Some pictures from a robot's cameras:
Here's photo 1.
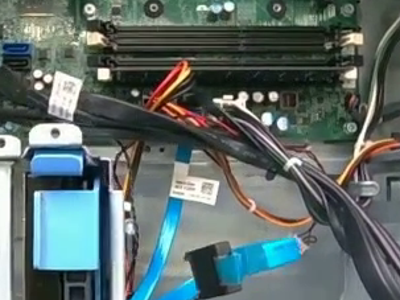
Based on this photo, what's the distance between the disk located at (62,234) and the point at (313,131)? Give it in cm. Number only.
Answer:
20.4
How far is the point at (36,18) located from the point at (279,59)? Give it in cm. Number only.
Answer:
14.7
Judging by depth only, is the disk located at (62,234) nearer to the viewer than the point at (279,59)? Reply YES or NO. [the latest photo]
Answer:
YES.
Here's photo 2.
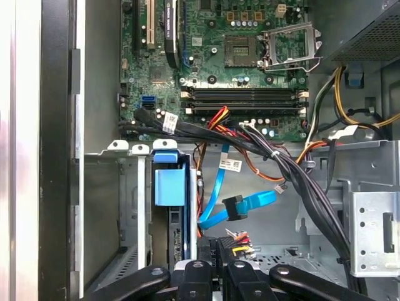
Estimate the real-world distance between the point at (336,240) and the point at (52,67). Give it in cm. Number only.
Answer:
25.5
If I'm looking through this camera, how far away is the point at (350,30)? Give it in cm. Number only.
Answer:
24.5
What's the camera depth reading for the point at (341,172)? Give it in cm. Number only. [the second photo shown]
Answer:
24.8
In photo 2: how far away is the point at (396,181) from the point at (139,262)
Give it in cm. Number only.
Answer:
19.8
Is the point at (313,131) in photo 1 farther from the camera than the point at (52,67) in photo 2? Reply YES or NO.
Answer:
YES.
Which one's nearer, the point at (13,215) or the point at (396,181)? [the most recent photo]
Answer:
point at (396,181)
